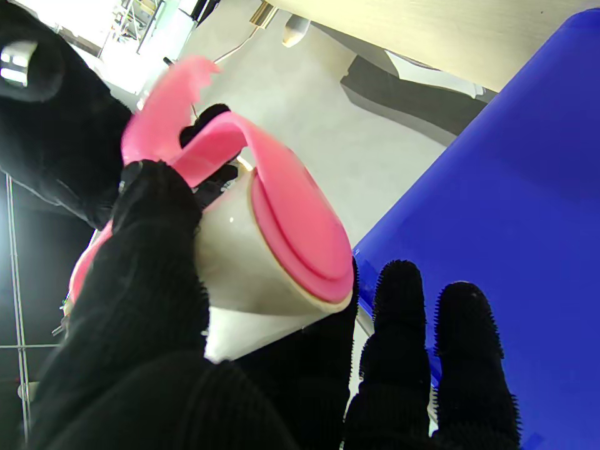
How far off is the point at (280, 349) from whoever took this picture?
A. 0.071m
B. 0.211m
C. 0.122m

C

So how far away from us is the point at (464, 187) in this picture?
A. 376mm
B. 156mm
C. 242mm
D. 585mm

C

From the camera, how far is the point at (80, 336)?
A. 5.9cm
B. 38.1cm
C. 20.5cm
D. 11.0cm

A

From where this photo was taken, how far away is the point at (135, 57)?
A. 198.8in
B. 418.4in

A

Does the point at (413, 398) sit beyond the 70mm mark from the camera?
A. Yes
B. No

A

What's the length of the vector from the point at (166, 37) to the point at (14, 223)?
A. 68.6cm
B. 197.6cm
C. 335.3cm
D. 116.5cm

C

